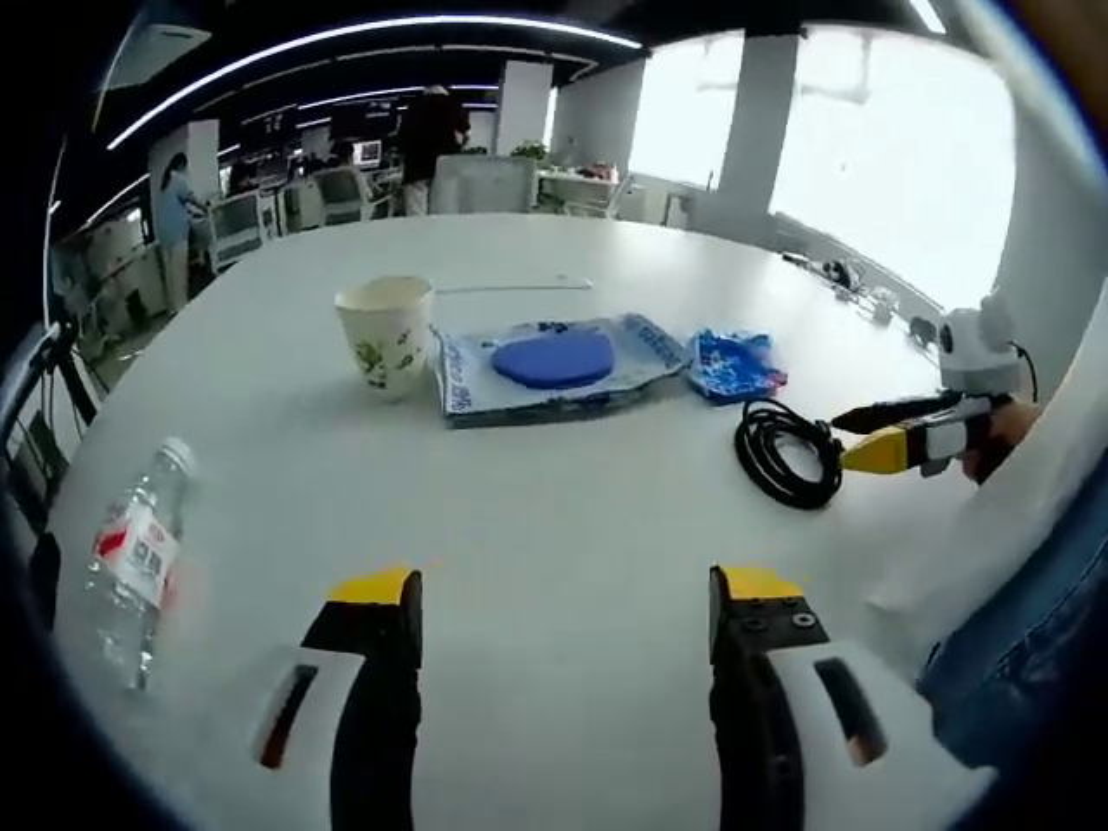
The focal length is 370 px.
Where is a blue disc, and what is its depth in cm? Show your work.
Location: (572, 359)
Edges: (496, 370), (613, 353)
Span in pixels = sqrt((613 - 496)^2 + (370 - 353)^2) = 118 px
Real span ≈ 10.3 cm
Depth = focal length * real span / span in pixels = 370 * 10.3 / 118 = 32.3 cm
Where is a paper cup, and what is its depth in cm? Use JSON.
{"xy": [386, 312], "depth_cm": 21.0}
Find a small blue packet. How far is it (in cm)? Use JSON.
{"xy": [733, 371], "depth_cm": 34.6}
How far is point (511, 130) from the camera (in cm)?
440.4
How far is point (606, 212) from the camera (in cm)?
251.7
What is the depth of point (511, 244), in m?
0.632
